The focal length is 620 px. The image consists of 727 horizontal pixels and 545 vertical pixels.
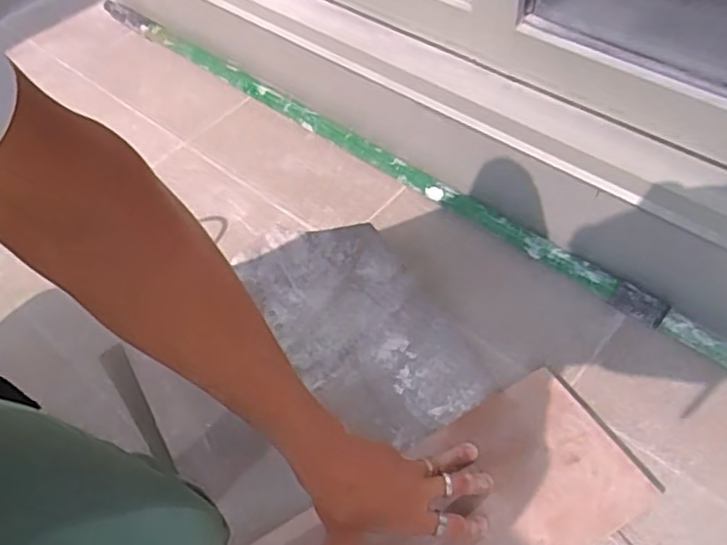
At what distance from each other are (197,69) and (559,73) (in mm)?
571

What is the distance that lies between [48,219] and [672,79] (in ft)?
1.681

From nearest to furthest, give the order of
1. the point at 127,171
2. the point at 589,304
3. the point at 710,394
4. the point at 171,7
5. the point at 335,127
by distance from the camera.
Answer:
the point at 127,171 < the point at 710,394 < the point at 589,304 < the point at 335,127 < the point at 171,7

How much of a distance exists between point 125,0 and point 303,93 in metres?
0.417

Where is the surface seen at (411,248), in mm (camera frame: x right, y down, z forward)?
(53, -26, 704)

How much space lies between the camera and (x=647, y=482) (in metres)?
0.534

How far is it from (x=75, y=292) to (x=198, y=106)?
28.31 inches

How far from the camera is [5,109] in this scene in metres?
0.230

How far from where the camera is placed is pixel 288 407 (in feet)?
1.240

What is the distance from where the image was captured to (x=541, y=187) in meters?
0.668

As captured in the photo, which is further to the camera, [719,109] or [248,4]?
[248,4]

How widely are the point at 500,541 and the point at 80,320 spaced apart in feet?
1.631

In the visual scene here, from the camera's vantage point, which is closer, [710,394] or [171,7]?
[710,394]

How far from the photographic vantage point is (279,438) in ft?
1.271

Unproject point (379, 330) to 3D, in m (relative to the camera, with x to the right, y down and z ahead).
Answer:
(0.016, 0.061, 0.647)

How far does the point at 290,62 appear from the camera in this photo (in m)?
0.830

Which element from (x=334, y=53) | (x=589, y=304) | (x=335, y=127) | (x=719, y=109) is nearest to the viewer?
(x=719, y=109)

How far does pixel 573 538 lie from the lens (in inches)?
19.89

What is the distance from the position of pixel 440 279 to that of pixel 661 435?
26.0 cm

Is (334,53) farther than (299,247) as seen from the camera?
Yes

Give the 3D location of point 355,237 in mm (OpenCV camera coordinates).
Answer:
(-9, -36, 655)

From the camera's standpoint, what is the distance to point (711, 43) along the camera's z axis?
0.555 m

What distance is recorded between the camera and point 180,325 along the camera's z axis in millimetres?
315
